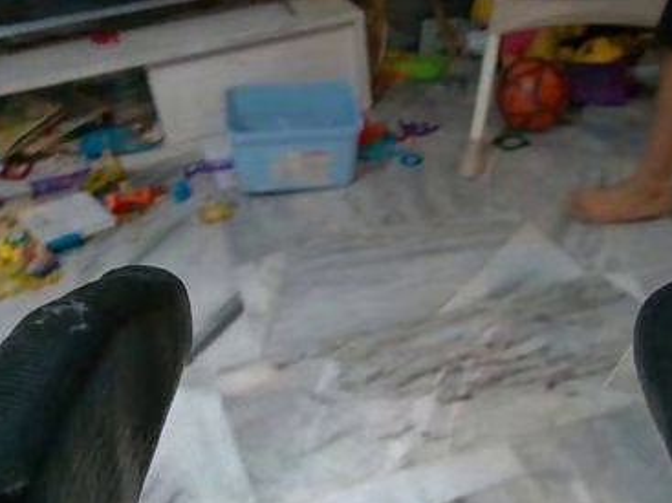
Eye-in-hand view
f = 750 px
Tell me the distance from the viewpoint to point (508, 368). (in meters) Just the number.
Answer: 1.250
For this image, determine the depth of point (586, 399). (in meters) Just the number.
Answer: 1.177
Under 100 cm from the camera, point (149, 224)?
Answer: no
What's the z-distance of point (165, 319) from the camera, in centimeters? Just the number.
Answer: 9.2
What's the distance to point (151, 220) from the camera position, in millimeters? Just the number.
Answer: 1718
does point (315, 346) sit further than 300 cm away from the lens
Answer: no
